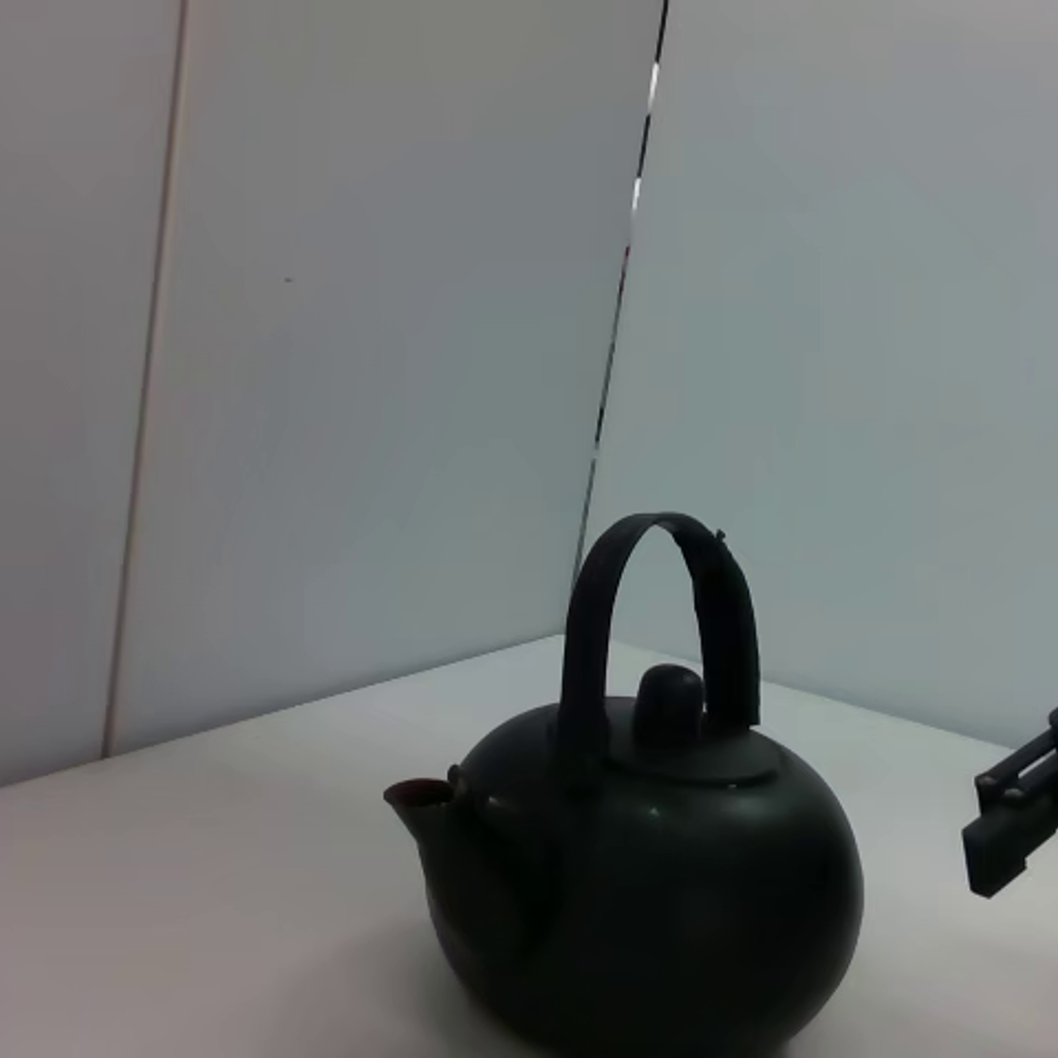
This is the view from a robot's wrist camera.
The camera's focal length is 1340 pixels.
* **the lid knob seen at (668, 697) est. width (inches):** 0.8
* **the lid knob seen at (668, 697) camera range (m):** 0.406
